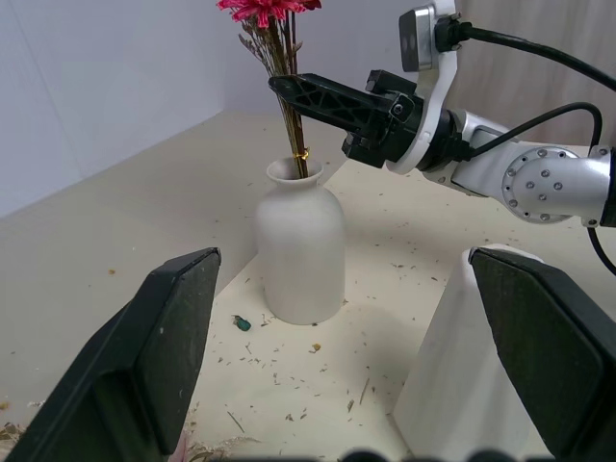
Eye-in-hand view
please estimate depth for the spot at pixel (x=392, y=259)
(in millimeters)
approx. 419 mm
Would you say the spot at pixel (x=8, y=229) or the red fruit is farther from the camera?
red fruit not found
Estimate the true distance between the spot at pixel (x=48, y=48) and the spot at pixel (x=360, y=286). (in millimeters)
approx. 589 mm
